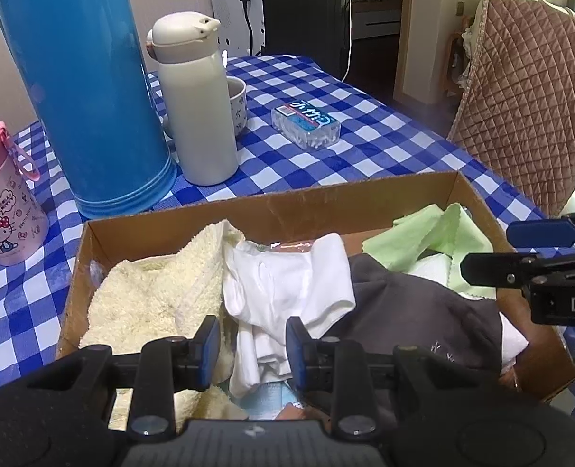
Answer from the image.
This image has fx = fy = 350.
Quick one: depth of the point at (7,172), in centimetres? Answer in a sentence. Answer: The point at (7,172) sits 27.0cm from the camera.
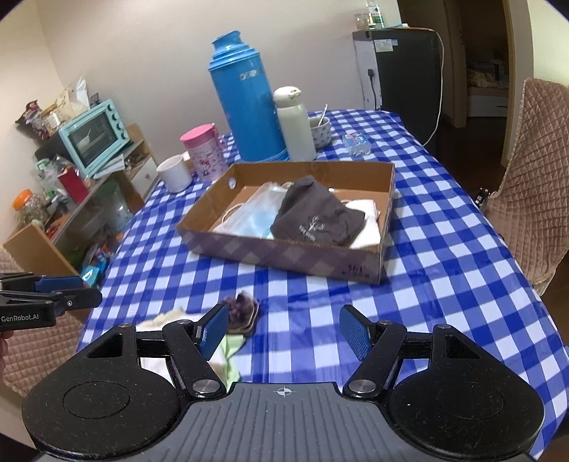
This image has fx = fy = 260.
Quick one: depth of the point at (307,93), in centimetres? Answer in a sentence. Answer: The point at (307,93) sits 115.9cm from the camera.
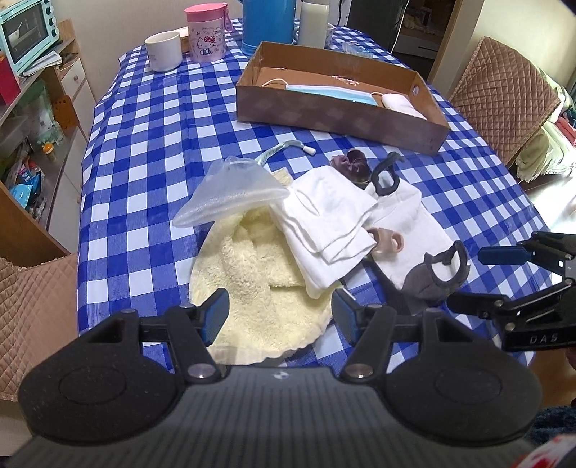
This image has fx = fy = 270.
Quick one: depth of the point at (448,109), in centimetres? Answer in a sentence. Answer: The point at (448,109) sits 50.2cm from the camera.
